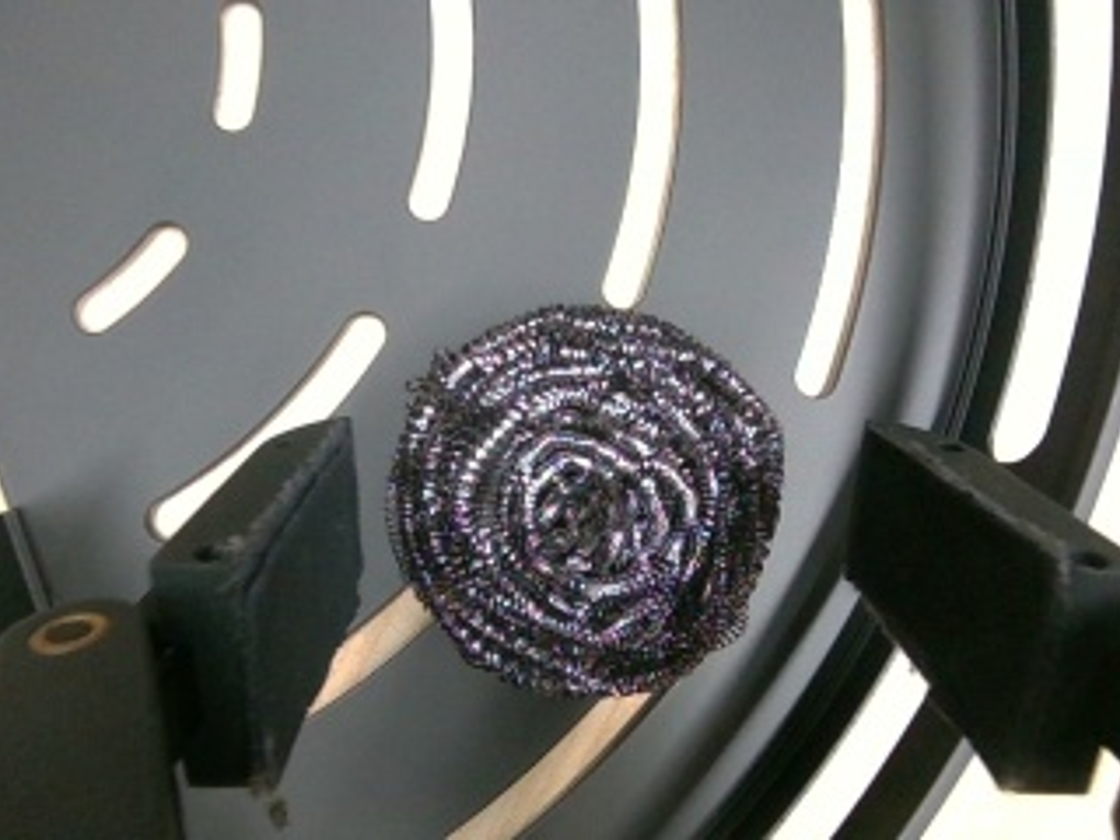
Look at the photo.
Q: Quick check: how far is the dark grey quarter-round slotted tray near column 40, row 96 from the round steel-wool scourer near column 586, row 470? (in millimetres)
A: 129
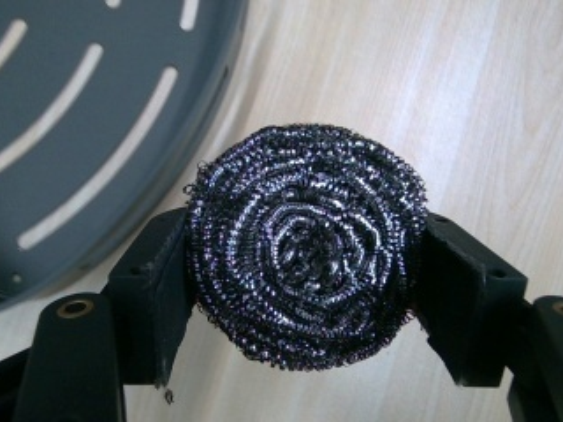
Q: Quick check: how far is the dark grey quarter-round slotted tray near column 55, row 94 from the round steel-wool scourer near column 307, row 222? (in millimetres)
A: 172
